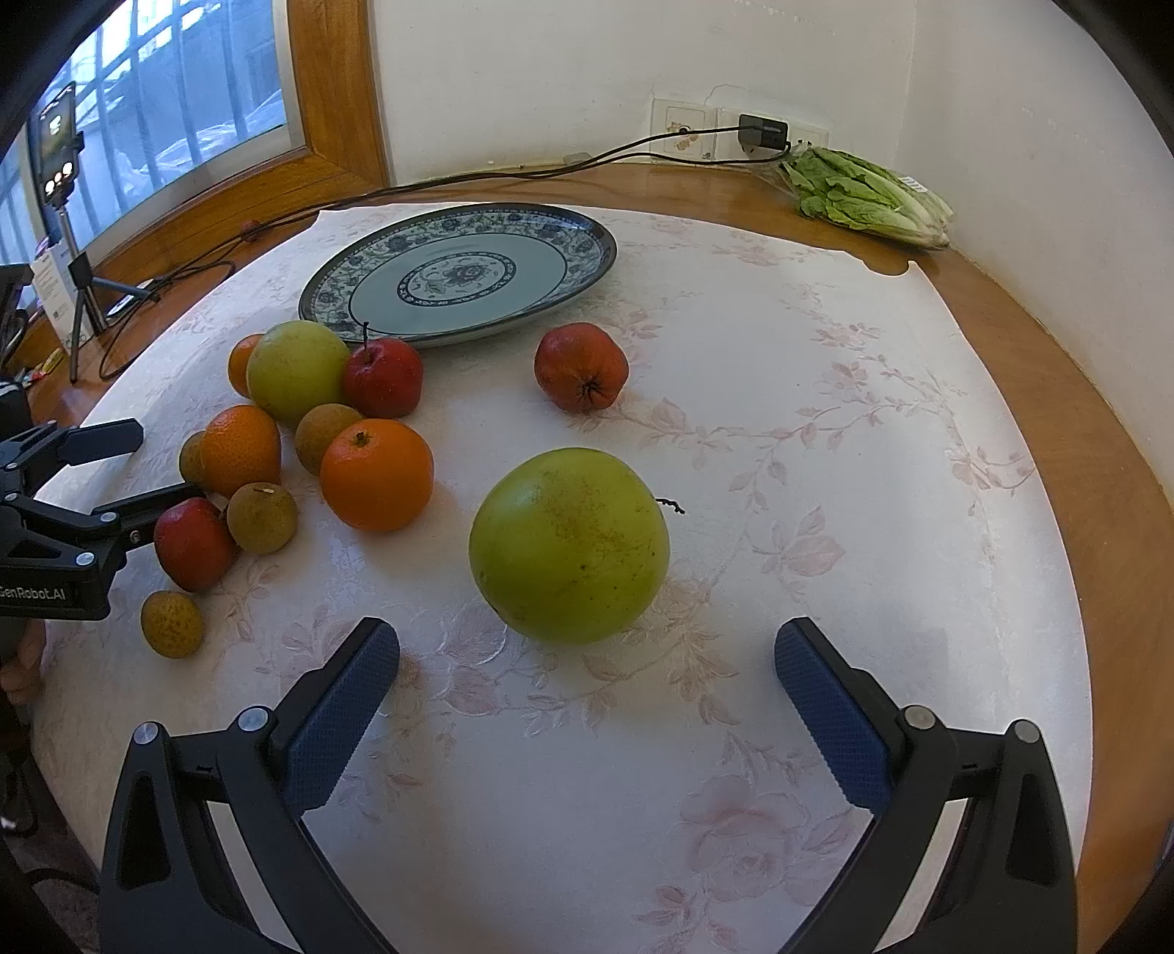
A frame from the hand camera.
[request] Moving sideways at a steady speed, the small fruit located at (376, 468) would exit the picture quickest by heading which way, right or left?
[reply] Left.
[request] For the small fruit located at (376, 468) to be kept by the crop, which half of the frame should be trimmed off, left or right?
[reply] Right.
